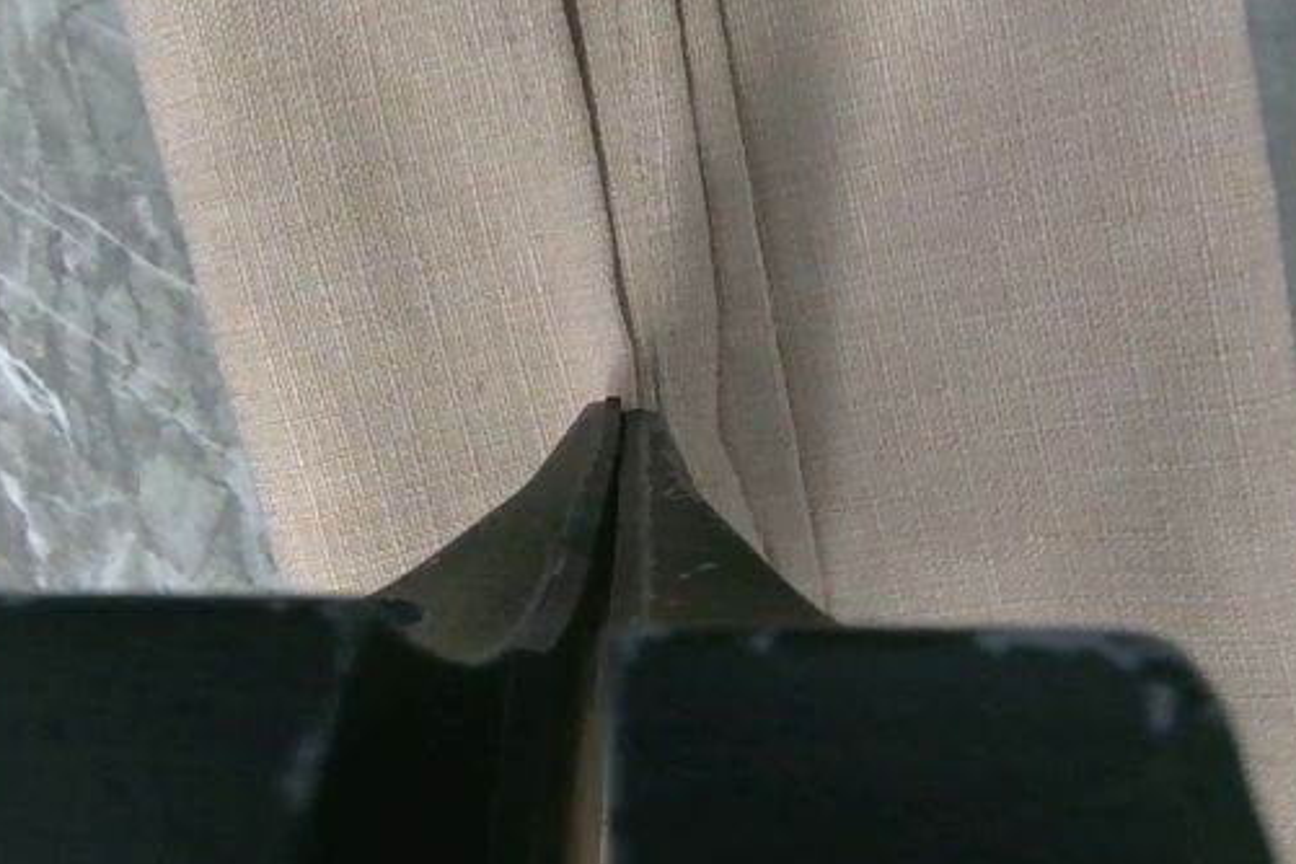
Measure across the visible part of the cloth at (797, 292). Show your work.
True span ≈ 15.4 cm
Edge pixels: (227, 379), (1271, 220)
Apparent span = √((1271 - 227)² + (379 - 220)²) = 1056 px
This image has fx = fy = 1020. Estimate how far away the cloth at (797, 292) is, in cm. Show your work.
Depth = focal length · true span / apparent span = 1020 · 15.4 / 1056 = 14.9 cm
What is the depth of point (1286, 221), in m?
0.145
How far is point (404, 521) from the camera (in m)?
0.160
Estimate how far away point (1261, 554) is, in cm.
14.3
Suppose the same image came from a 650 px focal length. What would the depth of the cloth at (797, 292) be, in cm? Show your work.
Depth = focal length · true span / apparent span = 650 · 15.4 / 1056 = 9.5 cm
